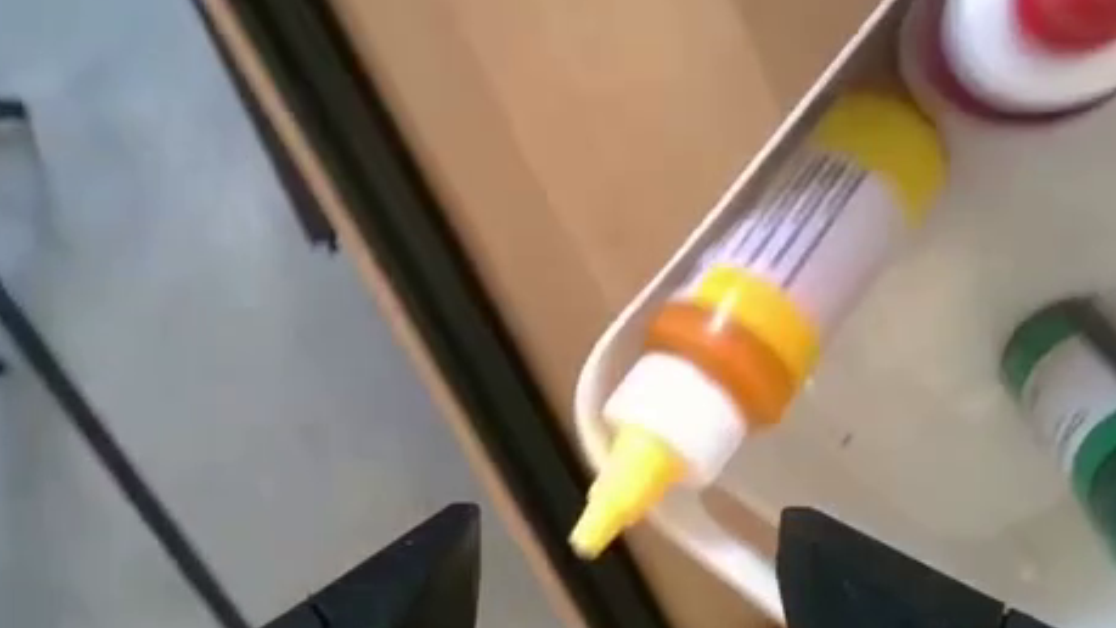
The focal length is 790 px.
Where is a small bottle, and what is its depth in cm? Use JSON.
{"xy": [745, 322], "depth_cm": 15.2}
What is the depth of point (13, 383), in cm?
144.7
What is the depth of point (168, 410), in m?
1.366
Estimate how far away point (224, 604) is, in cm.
153.0
